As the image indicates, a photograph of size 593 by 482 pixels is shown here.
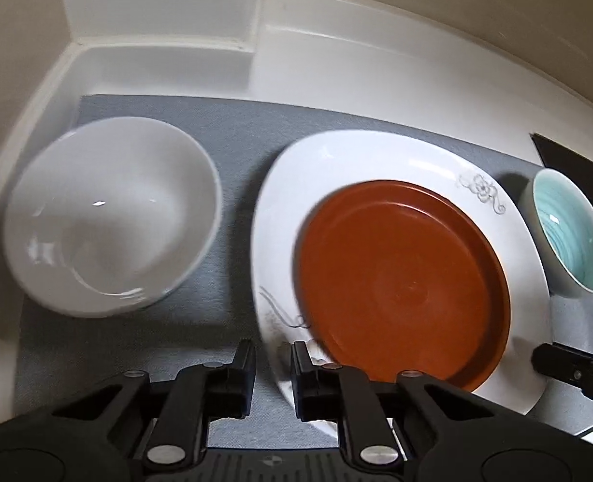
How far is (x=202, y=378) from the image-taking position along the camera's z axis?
91mm

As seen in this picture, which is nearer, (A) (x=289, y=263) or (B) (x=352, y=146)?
(A) (x=289, y=263)

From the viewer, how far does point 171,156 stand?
0.192 metres

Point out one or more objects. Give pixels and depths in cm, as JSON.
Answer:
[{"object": "red-brown plate", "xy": [398, 280], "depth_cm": 22.8}, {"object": "white bowl", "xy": [113, 217], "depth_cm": 21.1}]

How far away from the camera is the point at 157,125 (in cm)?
18.8

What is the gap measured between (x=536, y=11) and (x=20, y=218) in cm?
55.0

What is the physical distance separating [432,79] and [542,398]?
0.354 metres

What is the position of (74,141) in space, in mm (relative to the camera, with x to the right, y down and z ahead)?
(-125, -59, 174)

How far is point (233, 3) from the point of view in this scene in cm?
22.6

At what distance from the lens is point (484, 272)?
240 millimetres

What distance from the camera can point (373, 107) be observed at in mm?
324

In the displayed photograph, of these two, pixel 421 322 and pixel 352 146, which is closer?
pixel 421 322

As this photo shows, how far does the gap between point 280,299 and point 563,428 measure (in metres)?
0.265

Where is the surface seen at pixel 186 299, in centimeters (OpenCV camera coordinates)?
(-6.4, 3.4, 20.4)

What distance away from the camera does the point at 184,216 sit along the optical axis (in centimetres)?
20.2

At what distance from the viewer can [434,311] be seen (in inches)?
8.76

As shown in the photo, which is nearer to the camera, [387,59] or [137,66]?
[137,66]

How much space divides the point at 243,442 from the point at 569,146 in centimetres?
55.5
